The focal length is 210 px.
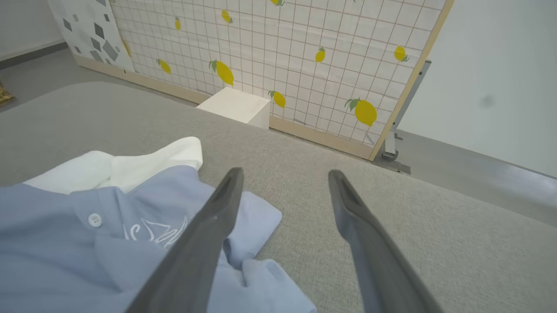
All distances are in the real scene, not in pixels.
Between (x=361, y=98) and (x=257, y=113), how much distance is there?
0.380 metres

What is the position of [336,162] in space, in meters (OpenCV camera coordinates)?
(0.091, 0.010, 0.340)

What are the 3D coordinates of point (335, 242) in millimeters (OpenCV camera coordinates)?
(60, 92, 229)

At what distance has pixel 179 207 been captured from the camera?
0.200 m

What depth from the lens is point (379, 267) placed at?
0.201 feet

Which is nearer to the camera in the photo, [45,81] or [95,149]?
[95,149]

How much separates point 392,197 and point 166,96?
1.178 meters

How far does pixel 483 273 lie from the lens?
0.722 ft

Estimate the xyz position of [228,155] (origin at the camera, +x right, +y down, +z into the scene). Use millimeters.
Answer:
(-74, -2, 316)

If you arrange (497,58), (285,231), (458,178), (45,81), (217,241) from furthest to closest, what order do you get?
1. (45,81)
2. (458,178)
3. (497,58)
4. (285,231)
5. (217,241)

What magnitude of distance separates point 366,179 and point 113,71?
1.498m

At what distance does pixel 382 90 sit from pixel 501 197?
680mm

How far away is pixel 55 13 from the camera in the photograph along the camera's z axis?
106.7 cm

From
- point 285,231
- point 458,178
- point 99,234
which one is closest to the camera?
point 99,234

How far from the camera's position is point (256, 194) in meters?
0.264

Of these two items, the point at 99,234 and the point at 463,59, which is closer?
the point at 99,234

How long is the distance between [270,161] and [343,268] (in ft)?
0.546

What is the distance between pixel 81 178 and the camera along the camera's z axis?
0.761ft

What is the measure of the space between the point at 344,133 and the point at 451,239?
2.109ft

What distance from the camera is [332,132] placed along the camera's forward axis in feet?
2.890

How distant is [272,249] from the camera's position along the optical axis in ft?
0.711

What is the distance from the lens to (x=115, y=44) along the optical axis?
3.452 ft

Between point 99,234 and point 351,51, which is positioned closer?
point 99,234
